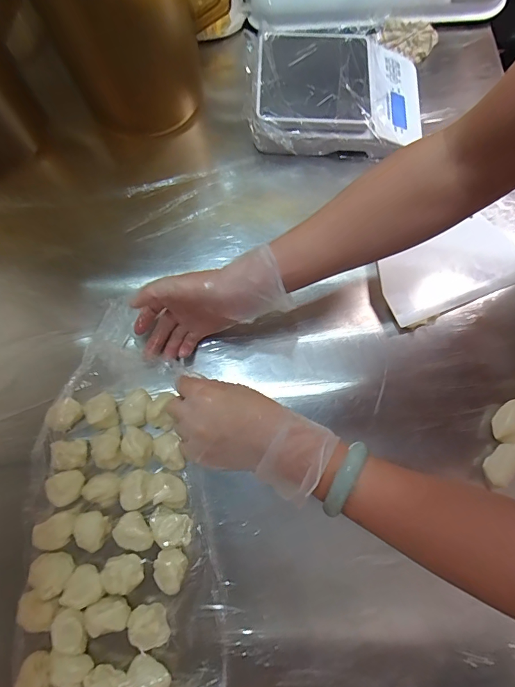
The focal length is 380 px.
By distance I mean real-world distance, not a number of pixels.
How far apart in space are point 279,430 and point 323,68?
0.469 m

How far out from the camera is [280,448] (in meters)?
0.305

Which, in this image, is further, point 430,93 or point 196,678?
point 430,93

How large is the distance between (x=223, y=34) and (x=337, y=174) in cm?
29.8

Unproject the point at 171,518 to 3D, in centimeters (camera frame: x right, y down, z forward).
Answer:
(-8.5, 17.3, 37.6)

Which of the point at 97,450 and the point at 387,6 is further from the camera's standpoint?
the point at 387,6

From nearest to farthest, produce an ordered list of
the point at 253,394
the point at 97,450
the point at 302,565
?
the point at 253,394, the point at 97,450, the point at 302,565

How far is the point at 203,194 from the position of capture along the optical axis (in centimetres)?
49.9

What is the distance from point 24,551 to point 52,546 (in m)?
0.049

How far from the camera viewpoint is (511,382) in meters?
0.437

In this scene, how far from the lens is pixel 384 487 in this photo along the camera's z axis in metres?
0.286

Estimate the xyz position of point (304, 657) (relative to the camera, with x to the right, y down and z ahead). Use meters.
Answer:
(0.096, 0.638, 0.773)

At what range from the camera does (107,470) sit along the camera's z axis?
0.398 m

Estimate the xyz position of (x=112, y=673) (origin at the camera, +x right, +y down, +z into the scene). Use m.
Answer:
(-0.133, 0.302, 0.349)

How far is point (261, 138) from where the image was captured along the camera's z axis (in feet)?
1.589

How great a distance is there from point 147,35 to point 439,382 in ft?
2.446

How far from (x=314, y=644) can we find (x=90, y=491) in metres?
0.706

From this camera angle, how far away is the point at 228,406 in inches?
12.39

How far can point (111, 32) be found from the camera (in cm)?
63.7

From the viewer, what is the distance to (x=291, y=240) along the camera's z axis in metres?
0.351

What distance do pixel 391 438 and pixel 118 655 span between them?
35.1 cm

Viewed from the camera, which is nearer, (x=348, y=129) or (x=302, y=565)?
(x=348, y=129)

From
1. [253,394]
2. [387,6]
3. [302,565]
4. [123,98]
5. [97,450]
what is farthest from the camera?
[302,565]
